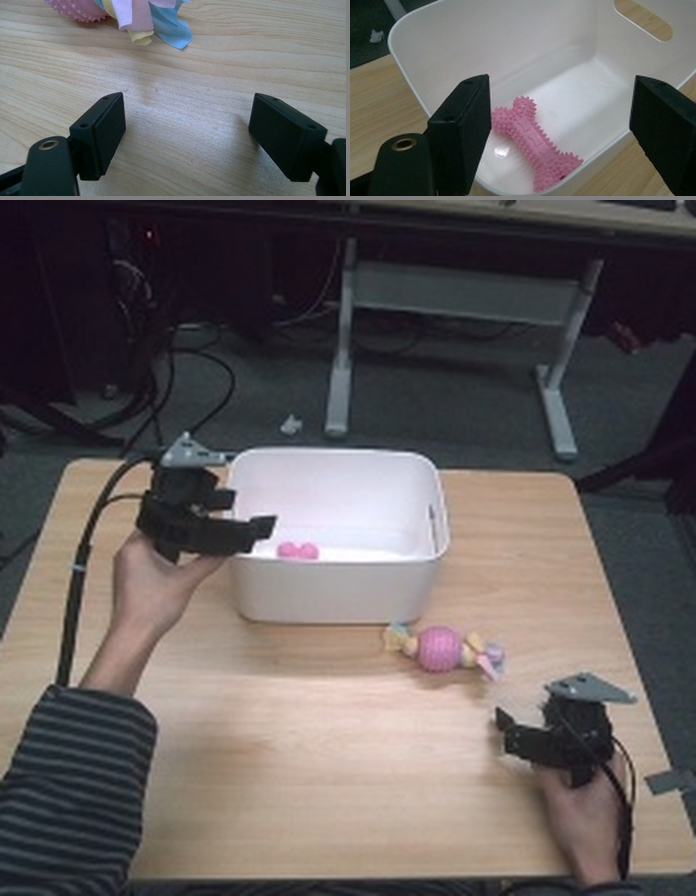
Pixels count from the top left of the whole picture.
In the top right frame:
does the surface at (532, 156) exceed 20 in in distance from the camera No
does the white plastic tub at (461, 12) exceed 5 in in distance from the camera Yes
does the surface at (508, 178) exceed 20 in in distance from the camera No
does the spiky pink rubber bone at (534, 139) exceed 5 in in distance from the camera Yes
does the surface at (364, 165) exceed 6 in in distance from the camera Yes
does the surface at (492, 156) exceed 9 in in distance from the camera Yes
